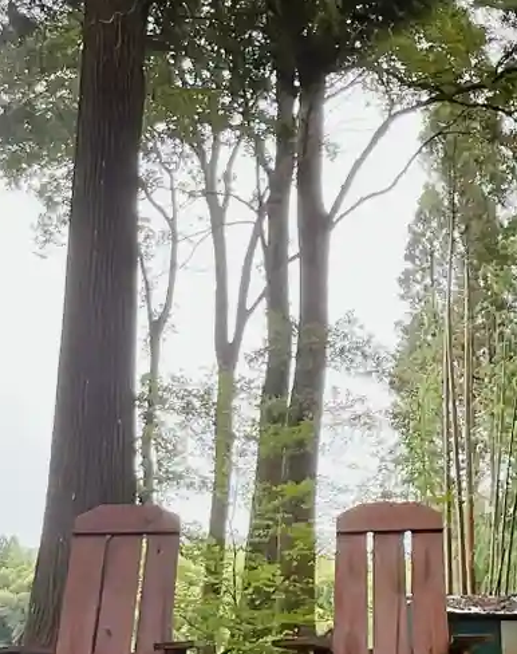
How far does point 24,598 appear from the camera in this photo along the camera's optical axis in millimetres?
12442

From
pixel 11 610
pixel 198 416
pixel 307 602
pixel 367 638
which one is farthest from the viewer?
pixel 11 610

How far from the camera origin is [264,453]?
7.87m

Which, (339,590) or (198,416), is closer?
(339,590)

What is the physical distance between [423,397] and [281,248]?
216 inches

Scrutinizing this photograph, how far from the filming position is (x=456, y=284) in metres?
15.5

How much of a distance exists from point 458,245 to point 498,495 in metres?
3.95

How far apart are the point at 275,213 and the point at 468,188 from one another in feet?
13.1

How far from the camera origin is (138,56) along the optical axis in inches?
208

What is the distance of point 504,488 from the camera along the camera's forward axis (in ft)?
45.5

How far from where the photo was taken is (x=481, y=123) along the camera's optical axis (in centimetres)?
1194

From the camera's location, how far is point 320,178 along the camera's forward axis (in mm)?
10145

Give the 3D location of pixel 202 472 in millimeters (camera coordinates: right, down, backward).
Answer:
(-559, 1461, -9693)

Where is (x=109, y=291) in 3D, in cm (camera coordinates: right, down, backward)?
(-73, -17, -478)

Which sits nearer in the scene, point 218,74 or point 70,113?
point 218,74

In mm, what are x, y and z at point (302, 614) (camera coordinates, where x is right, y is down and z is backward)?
(282, 1859, -6191)

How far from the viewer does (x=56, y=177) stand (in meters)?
12.3

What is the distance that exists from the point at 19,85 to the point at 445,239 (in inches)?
297

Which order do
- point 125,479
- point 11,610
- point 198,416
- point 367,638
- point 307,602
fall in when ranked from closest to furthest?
point 367,638, point 125,479, point 307,602, point 198,416, point 11,610

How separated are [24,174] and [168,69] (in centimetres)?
401

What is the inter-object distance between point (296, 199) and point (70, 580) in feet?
24.5

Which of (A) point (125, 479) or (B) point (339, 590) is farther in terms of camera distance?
(A) point (125, 479)

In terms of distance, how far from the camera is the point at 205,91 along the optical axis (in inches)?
339
